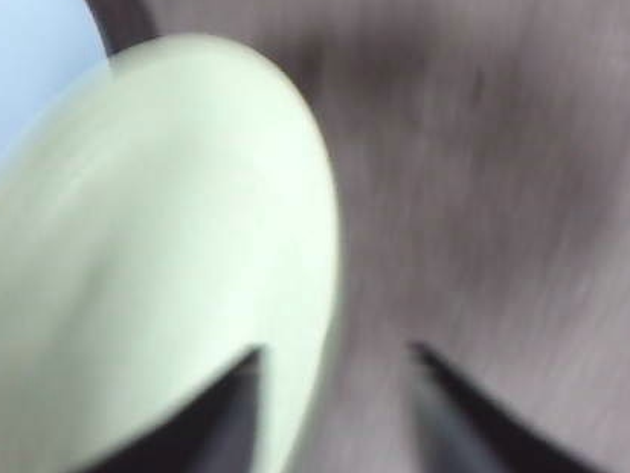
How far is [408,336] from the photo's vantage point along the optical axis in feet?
0.907

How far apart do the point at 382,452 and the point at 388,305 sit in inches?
2.33

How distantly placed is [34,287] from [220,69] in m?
0.105

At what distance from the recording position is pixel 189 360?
234 millimetres

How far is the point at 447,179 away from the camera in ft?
0.889

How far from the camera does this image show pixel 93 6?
1.165 feet

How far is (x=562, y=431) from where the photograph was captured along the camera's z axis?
24.9cm

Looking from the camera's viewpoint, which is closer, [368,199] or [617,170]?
[617,170]

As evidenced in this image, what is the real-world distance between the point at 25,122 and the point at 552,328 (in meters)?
0.287

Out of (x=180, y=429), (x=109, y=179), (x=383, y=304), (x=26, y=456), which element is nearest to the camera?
(x=180, y=429)

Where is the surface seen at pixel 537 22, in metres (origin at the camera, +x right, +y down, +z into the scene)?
(0.084, -0.081, 0.257)

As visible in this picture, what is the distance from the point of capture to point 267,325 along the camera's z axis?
8.70 inches

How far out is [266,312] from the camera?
22.2cm

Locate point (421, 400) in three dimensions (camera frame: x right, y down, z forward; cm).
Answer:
(1.9, 2.9, 12.0)

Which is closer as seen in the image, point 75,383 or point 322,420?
point 75,383

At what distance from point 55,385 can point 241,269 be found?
0.079 meters

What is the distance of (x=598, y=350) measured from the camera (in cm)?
24.4

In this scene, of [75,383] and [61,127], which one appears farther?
[61,127]

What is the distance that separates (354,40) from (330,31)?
0.013 meters

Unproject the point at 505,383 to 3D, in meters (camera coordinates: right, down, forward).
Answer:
(0.072, 0.056, 0.259)

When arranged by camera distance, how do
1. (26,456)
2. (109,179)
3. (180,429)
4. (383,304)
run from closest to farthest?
(180,429) < (26,456) < (109,179) < (383,304)

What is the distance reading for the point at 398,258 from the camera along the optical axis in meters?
0.279

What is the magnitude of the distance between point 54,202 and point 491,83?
0.172m
